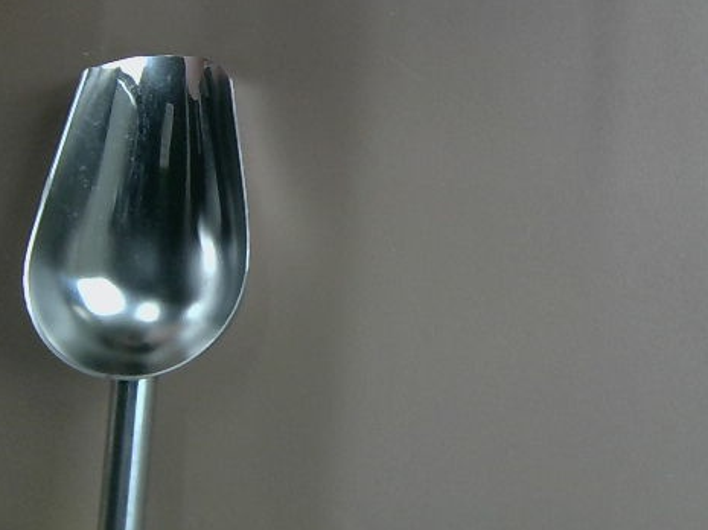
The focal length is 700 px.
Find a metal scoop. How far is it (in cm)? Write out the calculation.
Pixel: (134, 226)
Endpoints: (23, 299), (241, 299)
Size in the image = 241 − 23 = 218 px
Physical size ≈ 9.1 cm
Depth = focal length × physical size / size in the image = 700 × 9.1 / 218 = 29.2 cm
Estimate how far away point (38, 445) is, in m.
0.346
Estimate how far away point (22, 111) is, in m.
0.344
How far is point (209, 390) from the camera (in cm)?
34.4
